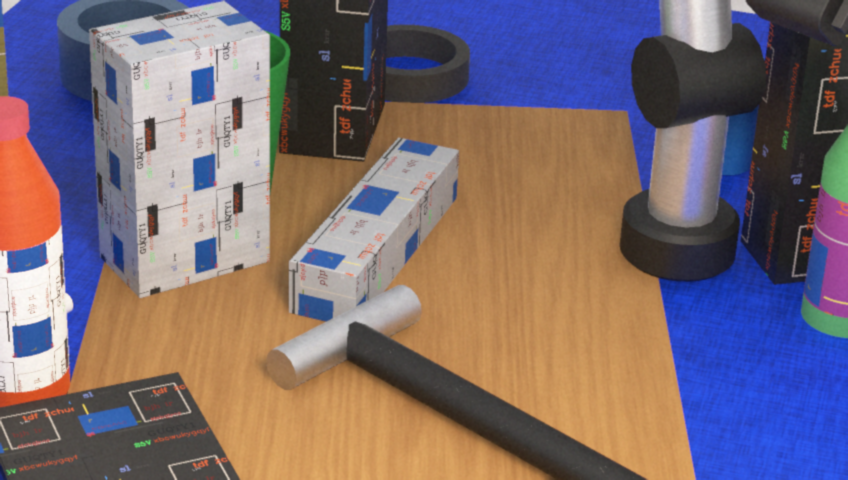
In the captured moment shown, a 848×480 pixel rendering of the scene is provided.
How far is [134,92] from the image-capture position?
123.7cm

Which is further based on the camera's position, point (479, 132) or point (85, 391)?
point (479, 132)

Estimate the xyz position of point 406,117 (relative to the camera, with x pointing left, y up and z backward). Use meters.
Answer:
(0.014, 0.094, -1.555)

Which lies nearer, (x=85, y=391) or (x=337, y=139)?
(x=85, y=391)

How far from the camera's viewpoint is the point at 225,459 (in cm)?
114.7

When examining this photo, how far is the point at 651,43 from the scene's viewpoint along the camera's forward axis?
1301mm

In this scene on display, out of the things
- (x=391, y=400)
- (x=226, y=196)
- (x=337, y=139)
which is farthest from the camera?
(x=337, y=139)

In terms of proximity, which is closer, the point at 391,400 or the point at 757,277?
the point at 391,400

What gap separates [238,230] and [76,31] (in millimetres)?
308

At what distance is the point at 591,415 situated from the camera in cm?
121.6

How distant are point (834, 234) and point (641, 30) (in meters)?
0.48

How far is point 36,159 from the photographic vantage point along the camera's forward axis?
44.97 inches

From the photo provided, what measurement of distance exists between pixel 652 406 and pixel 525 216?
24.1 cm

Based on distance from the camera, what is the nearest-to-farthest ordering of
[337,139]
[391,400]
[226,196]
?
[391,400] < [226,196] < [337,139]

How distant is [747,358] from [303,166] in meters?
0.38

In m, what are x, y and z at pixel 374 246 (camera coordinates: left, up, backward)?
(0.032, -0.004, -1.301)

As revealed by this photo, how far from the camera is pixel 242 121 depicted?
129.2 cm

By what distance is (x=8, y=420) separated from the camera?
3.845 ft

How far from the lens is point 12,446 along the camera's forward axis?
3.774 ft

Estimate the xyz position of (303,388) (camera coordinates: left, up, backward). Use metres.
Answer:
(0.073, -0.090, -1.229)

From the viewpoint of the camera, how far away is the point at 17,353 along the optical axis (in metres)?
1.17

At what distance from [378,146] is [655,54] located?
0.932 feet

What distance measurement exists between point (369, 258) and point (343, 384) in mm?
95
